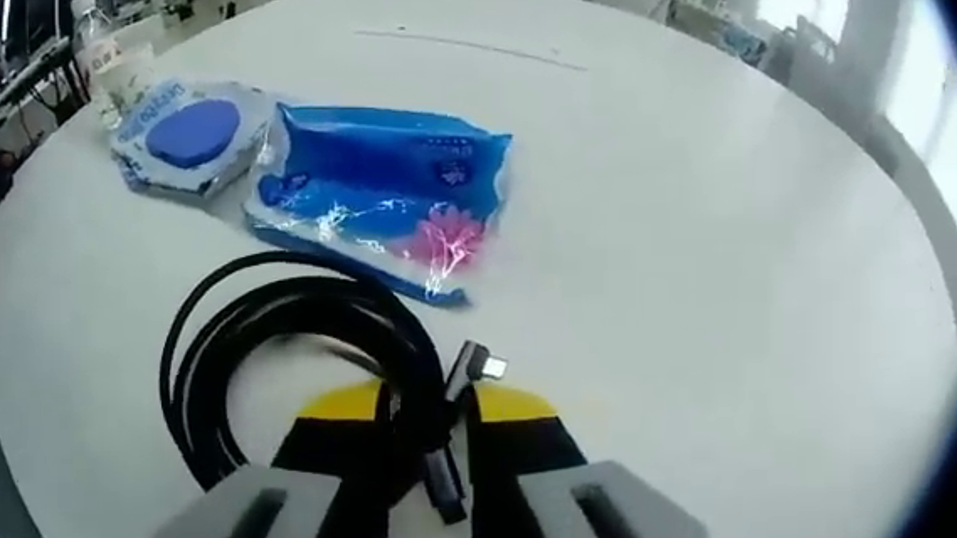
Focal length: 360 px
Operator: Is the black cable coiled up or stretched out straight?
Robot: Coiled up
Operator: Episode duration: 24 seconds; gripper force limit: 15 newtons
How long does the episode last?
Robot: The episode lasts 24 seconds.
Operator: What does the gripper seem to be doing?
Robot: It seems to be gripping a coiled black cable on a white table.
Operator: would the blue packet at (385, 184) be more than 3.5 cm across
Answer in JSON.
Robot: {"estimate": true}
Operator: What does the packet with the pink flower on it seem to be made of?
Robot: Shiny, flexible plastic
Operator: Estimate the distance from the camera to the blue packet at (385, 184). Give it in centimeters. A rough figure will do. Answer in JSON.
Robot: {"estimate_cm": 17}
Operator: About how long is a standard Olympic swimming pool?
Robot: A standard Olympic swimming pool is 50 metres long.
